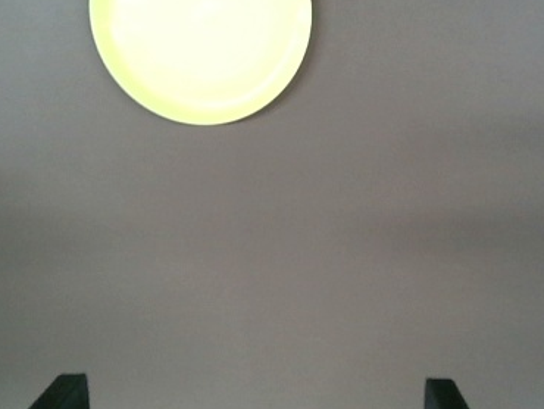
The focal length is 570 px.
**How far into the scene is the yellow plate near (202, 8), counting from the camera?
a) 478mm
b) 1436mm
c) 828mm
d) 2489mm**
a

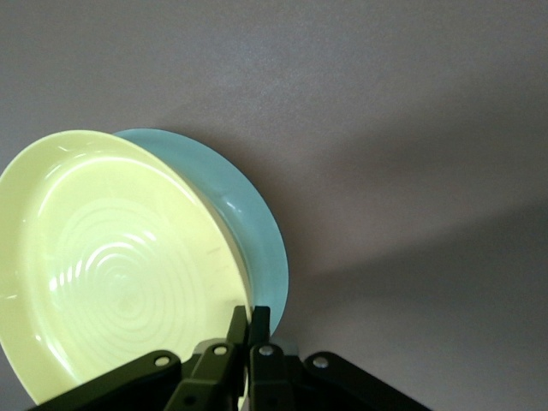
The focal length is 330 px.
**How far into the scene is point (516, 314), counting from the camera?
a) 54mm
b) 175mm
c) 118mm
d) 80mm**
b

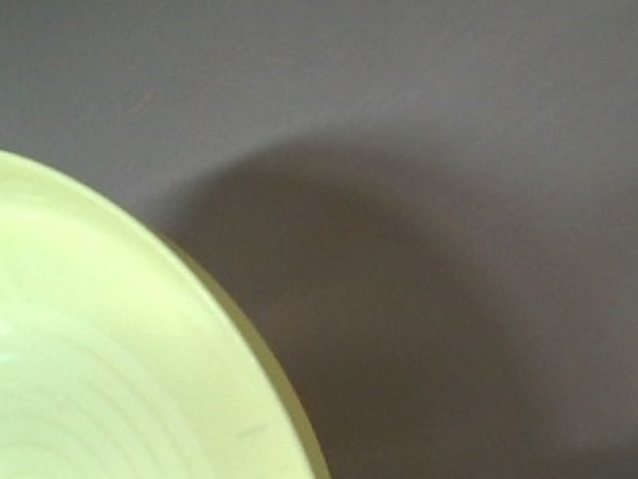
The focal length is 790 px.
**How far into the scene is the yellow plate near (11, 465), counting from the camera?
a) 181mm
b) 75mm
c) 116mm
d) 48mm**
a

